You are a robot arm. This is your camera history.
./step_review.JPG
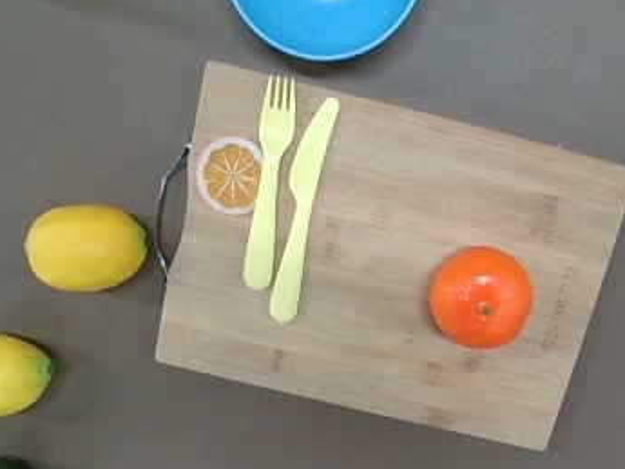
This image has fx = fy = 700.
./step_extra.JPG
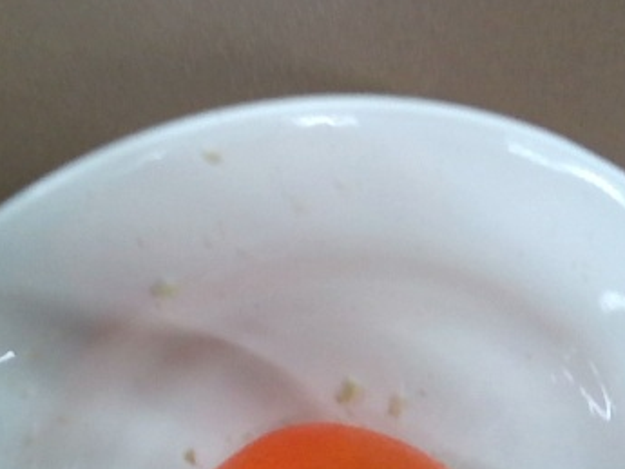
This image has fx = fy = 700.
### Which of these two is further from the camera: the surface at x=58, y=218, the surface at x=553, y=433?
surface at x=553, y=433

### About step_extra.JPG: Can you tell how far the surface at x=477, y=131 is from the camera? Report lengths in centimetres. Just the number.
13.6

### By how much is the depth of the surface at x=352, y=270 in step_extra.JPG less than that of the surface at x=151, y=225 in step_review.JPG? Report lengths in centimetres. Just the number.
41.0

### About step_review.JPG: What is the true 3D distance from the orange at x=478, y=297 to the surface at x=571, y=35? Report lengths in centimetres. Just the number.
20.7

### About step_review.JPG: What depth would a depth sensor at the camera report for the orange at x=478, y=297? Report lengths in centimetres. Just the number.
48.2

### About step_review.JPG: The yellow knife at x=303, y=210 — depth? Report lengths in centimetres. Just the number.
54.0

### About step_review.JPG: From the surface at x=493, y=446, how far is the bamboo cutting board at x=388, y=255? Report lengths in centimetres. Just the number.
18.8

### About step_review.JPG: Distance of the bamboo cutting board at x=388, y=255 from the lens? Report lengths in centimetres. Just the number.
54.2

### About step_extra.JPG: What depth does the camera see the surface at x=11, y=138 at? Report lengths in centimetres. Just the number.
16.0

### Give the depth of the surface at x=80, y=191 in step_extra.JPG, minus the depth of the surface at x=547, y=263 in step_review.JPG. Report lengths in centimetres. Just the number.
-39.6

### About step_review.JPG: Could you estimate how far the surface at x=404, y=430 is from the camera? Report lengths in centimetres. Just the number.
57.3

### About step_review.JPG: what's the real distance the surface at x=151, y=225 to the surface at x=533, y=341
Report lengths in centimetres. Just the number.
31.5

